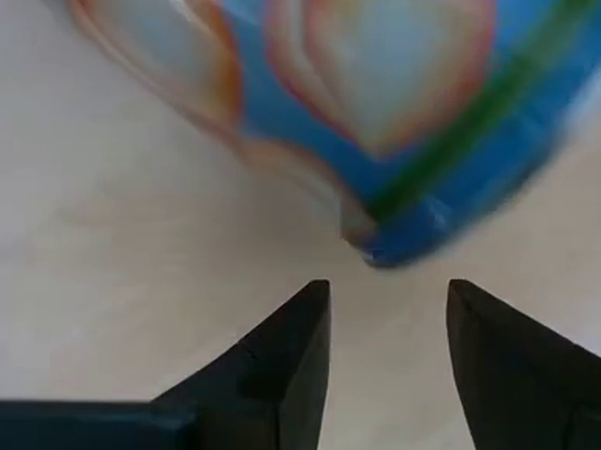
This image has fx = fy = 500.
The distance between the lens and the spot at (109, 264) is 12.2cm.
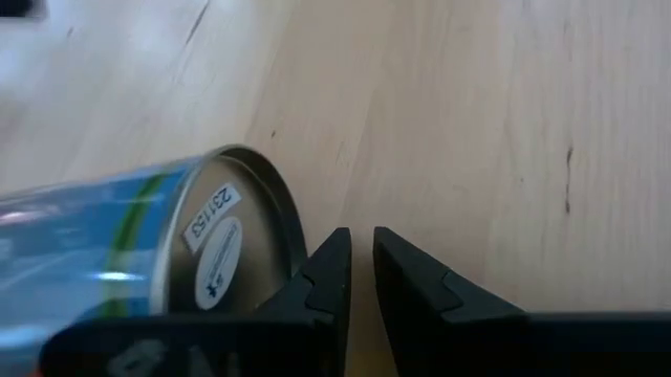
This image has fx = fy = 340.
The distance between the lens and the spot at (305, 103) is 12.9cm.
